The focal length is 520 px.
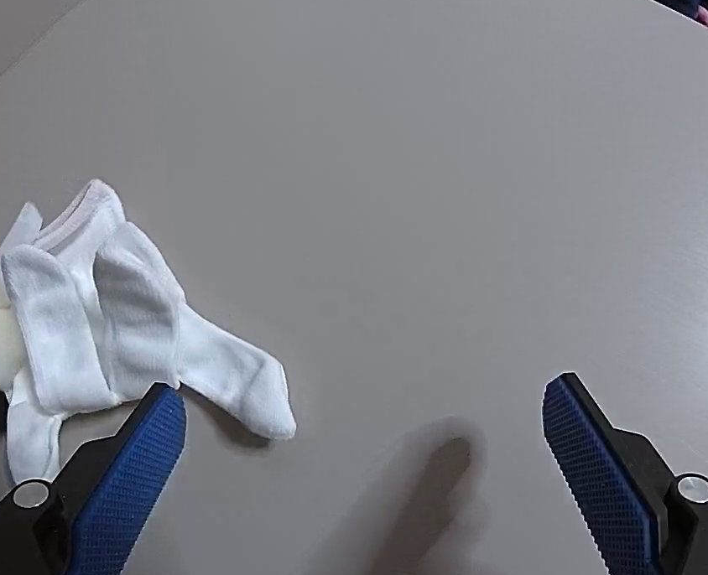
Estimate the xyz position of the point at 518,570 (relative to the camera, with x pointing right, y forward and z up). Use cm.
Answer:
(4.5, 12.2, -7.9)

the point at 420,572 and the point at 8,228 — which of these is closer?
the point at 420,572

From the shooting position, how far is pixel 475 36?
19.5 cm

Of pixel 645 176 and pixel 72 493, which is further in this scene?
pixel 645 176

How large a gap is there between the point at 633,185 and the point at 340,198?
0.339 ft

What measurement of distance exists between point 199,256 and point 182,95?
0.087 meters

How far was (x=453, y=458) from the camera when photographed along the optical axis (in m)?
0.138

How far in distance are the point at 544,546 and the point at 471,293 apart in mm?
79

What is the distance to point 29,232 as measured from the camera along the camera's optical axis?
0.486 ft

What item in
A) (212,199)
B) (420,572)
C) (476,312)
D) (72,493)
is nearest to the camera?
(72,493)

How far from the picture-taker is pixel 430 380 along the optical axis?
147mm

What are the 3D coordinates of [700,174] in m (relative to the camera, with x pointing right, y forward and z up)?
(0.126, 0.153, 0.039)

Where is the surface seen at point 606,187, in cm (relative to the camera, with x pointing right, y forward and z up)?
(8.6, 15.9, 3.3)

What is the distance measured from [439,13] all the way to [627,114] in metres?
0.094

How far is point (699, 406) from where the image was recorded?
12.7 centimetres

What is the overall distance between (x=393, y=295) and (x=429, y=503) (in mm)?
64

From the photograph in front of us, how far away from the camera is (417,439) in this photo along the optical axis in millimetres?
142

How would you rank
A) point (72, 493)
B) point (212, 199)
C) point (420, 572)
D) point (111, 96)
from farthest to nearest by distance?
point (111, 96) > point (212, 199) > point (420, 572) > point (72, 493)

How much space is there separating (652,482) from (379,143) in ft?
0.475

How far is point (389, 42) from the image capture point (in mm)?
202

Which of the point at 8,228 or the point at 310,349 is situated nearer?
the point at 310,349

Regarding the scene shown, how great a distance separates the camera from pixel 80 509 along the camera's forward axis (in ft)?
0.237

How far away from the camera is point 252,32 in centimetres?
22.2
